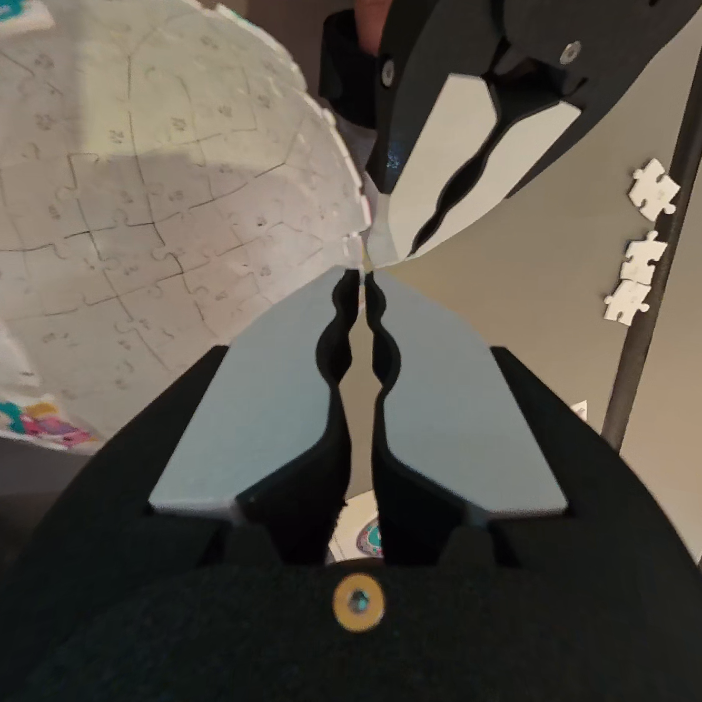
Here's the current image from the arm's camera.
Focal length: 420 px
the surface at 529,402 z-depth: 8.2 centimeters
3D distance between the surface at 284,291 and the surface at 391,337: 8.6 centimeters
how much farther the surface at 284,291 is than the surface at 391,337: 7.5 centimeters
the surface at 446,628 compared to the surface at 535,304, nearer: the surface at 446,628
